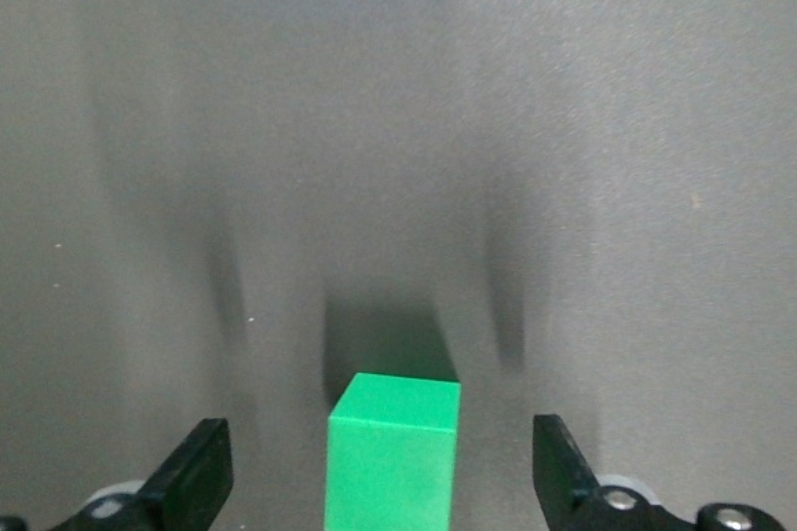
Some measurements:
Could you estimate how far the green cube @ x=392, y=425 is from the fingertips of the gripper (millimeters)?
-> 27 millimeters
